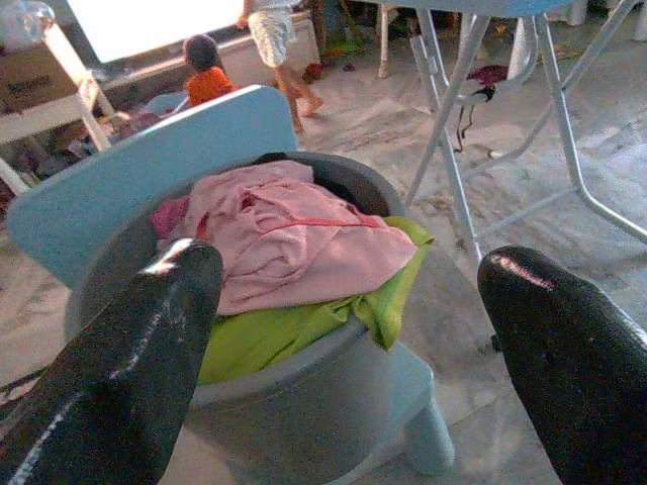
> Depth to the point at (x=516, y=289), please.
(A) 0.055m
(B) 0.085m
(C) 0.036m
(B) 0.085m
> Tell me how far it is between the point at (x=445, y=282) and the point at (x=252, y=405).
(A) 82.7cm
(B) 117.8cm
(A) 82.7cm
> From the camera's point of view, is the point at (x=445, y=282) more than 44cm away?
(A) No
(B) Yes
(B) Yes
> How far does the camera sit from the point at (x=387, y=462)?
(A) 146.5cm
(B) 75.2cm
(B) 75.2cm
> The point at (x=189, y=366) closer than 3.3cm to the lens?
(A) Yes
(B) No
(B) No
